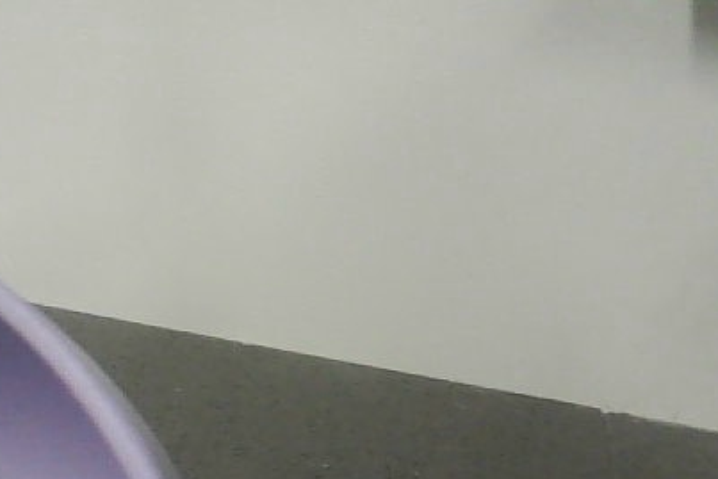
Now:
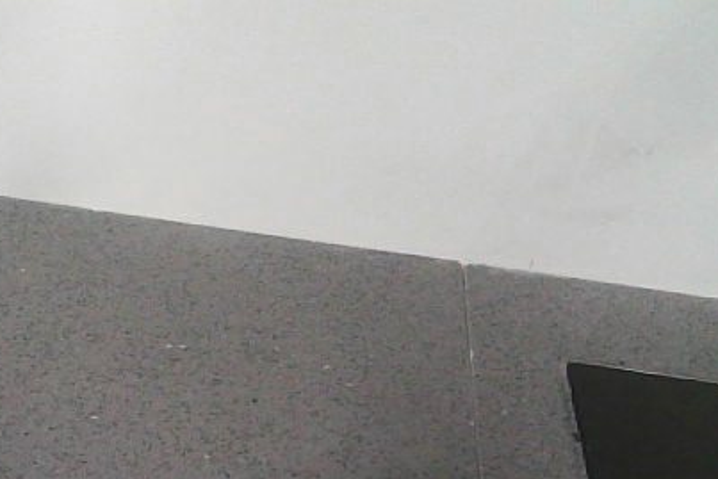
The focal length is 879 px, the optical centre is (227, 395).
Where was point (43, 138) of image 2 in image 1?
[205, 276]
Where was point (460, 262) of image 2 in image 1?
[601, 409]
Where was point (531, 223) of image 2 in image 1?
[675, 374]
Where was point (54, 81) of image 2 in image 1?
[221, 226]
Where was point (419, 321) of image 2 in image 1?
[561, 460]
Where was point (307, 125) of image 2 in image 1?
[452, 272]
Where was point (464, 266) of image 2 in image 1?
[605, 413]
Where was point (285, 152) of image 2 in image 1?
[430, 296]
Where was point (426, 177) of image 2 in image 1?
[568, 324]
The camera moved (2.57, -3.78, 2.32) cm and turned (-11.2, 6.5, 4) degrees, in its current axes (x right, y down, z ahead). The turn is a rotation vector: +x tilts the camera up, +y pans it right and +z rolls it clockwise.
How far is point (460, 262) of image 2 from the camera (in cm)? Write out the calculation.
Match in image 1: (601, 409)
Lens distortion: small
Corrected for the turn = (601, 409) rotated by (11.2, -6.5, -4) degrees = (488, 216)
Disparity in y = 216 − 262 = -46 px
Pixels from centre = 216 − 395 = -179 px
Depth = (focal length × move down − pixels from centre × move ahead) / disparity = (879 × (-3.78) − (-179) × 2.32) / (-46) = (-3322.62 − (-415.28)) / (-46) = -2907.34 / (-46) = 63.2 cm
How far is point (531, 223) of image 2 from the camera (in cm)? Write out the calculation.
Match in image 1: (675, 374)
Lens distortion: small
Corrected for the turn = (675, 374) rotated by (11.2, -6.5, -4) degrees = (557, 177)
Disparity in y = 177 − 223 = -46 px
Pixels from centre = 177 − 395 = -218 px
Depth = (focal length × move down − pixels from centre × move ahead) / disparity = (879 × (-3.78) − (-218) × 2.32) / (-46) = (-3322.62 − (-505.76)) / (-46) = -2816.86 / (-46) = 61.2 cm
